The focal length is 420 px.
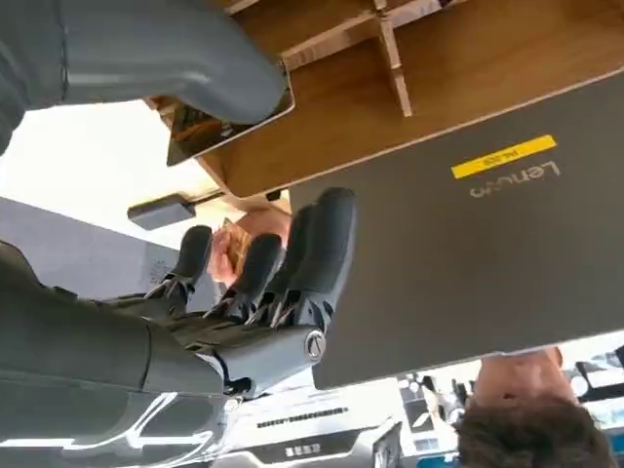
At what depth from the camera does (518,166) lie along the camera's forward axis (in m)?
0.334

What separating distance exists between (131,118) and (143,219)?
0.185 meters

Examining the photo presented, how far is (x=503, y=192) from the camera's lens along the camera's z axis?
32.9 centimetres

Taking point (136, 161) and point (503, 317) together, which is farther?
point (136, 161)

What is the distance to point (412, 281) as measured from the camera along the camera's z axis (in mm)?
324

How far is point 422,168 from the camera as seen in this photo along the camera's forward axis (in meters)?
0.369

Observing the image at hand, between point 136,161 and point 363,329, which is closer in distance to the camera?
point 363,329

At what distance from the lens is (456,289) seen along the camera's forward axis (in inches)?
12.12

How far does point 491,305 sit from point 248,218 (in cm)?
32.6

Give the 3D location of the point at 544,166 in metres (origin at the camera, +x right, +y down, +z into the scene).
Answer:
(0.173, -0.051, 0.326)

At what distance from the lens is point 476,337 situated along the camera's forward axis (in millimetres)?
287

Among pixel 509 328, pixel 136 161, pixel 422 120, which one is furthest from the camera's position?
pixel 136 161

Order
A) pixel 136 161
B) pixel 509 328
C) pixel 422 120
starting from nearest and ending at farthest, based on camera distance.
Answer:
pixel 422 120 < pixel 509 328 < pixel 136 161

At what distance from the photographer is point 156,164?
43.0 centimetres

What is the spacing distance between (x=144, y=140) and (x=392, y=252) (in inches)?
9.78

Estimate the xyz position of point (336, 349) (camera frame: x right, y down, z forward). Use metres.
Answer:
(0.018, 0.087, 0.320)

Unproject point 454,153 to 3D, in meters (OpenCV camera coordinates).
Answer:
(0.119, -0.067, 0.362)

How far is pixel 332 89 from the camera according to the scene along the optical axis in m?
0.221

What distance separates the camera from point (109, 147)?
0.381 metres

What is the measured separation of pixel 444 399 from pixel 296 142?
6.237 ft

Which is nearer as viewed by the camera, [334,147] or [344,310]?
[334,147]

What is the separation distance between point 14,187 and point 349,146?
0.366 metres

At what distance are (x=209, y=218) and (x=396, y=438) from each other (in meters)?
5.104
